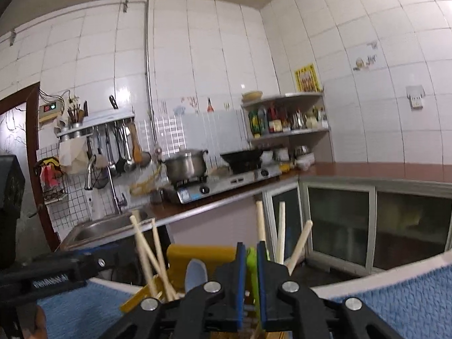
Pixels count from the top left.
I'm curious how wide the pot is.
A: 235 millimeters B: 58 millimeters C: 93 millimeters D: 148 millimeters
A
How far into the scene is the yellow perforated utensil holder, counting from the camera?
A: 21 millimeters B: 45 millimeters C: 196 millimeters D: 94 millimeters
C
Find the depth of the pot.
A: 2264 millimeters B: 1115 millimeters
B
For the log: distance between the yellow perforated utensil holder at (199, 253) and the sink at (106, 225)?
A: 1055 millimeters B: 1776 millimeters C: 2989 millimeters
A
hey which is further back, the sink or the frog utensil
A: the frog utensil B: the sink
B
